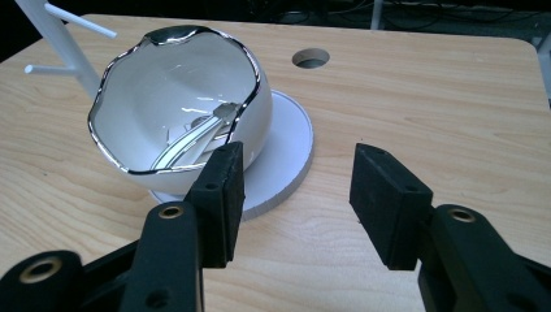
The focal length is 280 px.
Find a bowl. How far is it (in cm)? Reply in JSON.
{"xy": [190, 73], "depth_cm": 26.0}
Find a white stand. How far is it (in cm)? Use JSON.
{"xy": [43, 13], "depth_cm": 23.1}
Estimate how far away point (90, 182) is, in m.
0.286
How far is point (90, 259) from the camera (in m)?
0.230
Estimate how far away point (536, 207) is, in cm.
20.6
